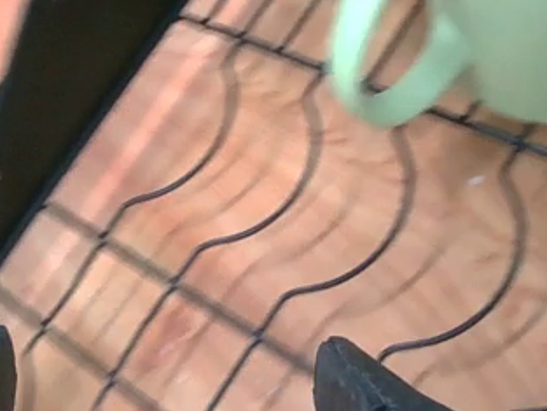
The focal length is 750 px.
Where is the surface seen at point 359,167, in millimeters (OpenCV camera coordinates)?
(29, -13, 270)

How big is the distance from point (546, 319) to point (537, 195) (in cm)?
4.1

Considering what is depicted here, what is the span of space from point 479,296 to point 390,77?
8.8 cm

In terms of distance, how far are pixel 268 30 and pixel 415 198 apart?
9.8 centimetres

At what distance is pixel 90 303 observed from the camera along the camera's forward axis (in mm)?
280

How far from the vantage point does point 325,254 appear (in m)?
0.260

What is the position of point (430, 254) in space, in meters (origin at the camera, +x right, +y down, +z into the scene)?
(0.050, 0.016, 0.249)

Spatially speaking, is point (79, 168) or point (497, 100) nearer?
point (497, 100)

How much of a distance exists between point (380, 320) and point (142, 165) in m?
0.116

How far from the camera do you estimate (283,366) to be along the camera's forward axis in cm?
24.7

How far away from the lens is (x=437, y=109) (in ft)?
0.887

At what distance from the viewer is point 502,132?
0.260 metres

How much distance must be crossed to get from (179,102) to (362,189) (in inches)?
3.51

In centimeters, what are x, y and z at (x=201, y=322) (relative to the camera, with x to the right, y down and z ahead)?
(-2.6, 4.2, 26.3)

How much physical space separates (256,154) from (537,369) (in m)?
0.123

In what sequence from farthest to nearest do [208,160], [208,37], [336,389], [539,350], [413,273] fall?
1. [208,37]
2. [208,160]
3. [413,273]
4. [539,350]
5. [336,389]

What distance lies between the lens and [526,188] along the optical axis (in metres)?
0.249

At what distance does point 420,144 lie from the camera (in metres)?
0.267

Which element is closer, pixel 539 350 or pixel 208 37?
pixel 539 350

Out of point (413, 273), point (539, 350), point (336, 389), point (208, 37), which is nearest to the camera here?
point (336, 389)

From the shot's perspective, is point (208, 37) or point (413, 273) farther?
point (208, 37)

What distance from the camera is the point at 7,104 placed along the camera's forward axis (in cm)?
23.8

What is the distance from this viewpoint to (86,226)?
296mm
